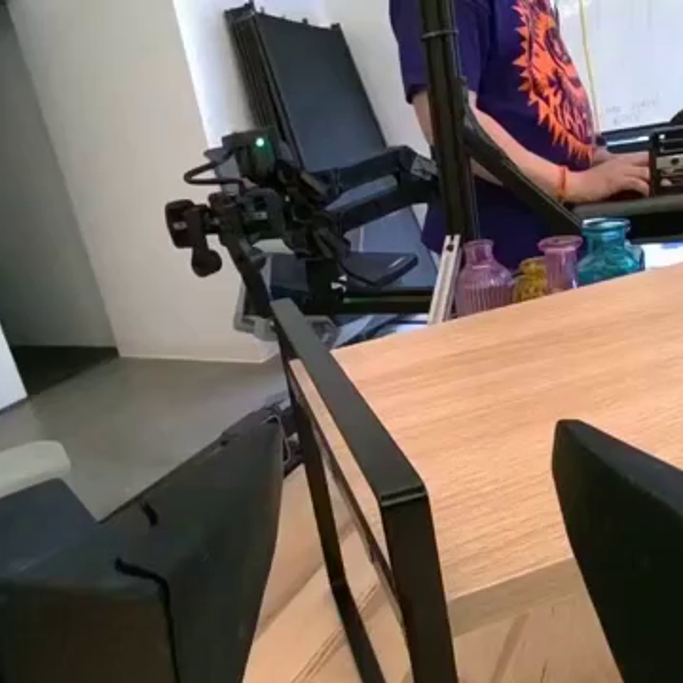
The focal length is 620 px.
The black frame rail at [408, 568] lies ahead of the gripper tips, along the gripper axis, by 0.5 inches.
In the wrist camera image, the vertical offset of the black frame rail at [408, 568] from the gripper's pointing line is 1.5 inches down.
